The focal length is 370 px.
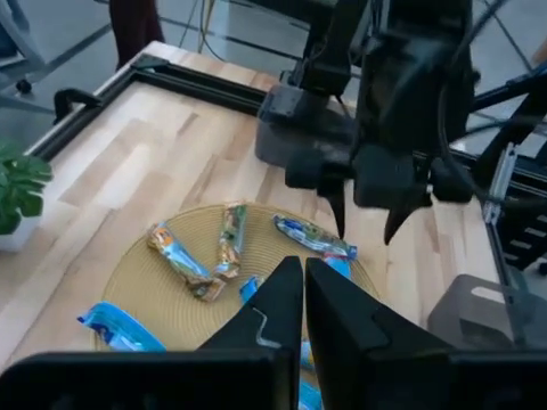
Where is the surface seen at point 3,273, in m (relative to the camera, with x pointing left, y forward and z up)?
(0.315, 0.423, -0.081)

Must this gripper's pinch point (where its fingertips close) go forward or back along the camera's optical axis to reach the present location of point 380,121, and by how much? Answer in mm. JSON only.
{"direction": "forward", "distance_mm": 168}

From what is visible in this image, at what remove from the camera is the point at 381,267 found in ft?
1.788

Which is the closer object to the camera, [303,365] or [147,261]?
[303,365]

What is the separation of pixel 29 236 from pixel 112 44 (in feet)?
7.118

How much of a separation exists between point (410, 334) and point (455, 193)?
0.333 metres

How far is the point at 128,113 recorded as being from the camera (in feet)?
2.189

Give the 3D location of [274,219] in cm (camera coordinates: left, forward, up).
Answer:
(-0.1, 55.4, -2.1)

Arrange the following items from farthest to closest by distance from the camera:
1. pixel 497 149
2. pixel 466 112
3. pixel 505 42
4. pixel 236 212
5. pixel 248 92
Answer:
pixel 505 42 → pixel 248 92 → pixel 497 149 → pixel 236 212 → pixel 466 112

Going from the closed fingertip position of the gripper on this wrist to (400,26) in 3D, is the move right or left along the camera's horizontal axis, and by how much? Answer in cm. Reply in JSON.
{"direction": "right", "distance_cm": 9.1}

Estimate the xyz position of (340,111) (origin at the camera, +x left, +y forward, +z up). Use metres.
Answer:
(-0.120, 0.669, 0.170)

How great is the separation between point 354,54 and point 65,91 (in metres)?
0.489

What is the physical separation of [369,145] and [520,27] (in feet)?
14.821

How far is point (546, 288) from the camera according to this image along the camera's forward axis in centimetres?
166.9

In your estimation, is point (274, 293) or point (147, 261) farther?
point (147, 261)

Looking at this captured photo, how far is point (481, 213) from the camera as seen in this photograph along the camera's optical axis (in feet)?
2.229

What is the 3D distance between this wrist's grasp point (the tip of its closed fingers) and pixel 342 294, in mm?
30

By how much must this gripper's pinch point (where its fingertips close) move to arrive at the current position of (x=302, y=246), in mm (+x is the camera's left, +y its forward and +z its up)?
(-33, 429, -40)

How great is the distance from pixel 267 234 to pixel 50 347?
0.971ft

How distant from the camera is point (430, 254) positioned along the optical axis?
1.914ft

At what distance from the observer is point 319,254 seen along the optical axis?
534 mm

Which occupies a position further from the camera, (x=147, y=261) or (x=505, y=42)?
(x=505, y=42)

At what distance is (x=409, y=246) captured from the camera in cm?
58.6

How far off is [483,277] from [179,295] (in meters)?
0.458

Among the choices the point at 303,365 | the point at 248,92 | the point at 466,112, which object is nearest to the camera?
the point at 466,112

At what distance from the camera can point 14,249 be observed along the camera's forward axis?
0.432 meters

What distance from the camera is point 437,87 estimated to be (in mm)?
255
